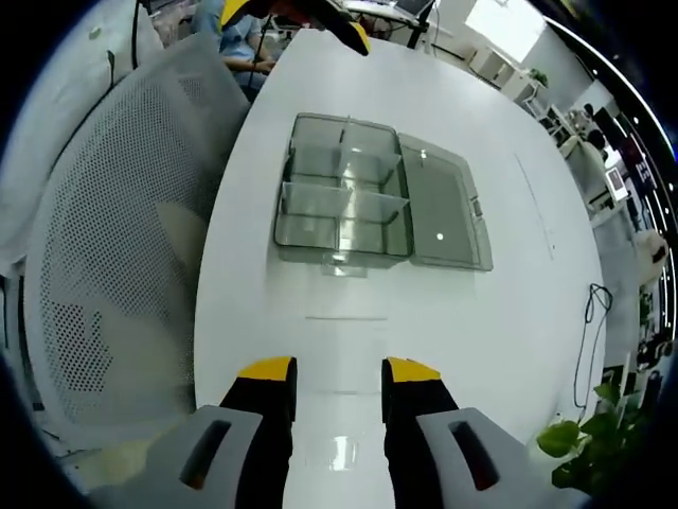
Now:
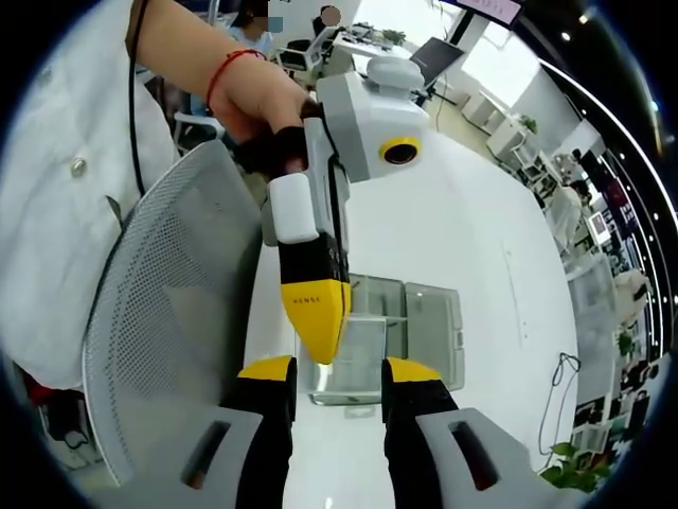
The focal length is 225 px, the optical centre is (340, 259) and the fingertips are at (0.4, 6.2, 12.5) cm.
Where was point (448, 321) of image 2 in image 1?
[461, 194]
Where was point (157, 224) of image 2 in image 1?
[140, 87]
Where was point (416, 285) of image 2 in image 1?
[415, 140]
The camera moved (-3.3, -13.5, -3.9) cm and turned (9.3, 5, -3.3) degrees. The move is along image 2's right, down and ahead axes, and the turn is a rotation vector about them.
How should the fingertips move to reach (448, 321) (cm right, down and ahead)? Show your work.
Match in image 1: (461, 194)
Lens distortion: too large to triangulate
Depth by eye ≈ 31.1 cm
Right of the camera ≈ 16.9 cm
Down from the camera ≈ 9.7 cm
Offset = (right, down, depth) - fingertips = (16.9, 9.7, 31.1) - (0.4, 6.2, 12.5) = (16.5, 3.5, 18.6) cm
Is that point where the fingertips would close? no
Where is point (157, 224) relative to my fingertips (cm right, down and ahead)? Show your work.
Match in image 1: (140, 87)
Lens distortion: too large to triangulate
Depth by eye ≈ 15.4 cm
Right of the camera ≈ -16.8 cm
Down from the camera ≈ -3.2 cm
Offset = (right, down, depth) - fingertips = (-16.8, -3.2, 15.4) - (0.4, 6.2, 12.5) = (-17.2, -9.4, 2.9) cm
Is that point where the fingertips would close? no
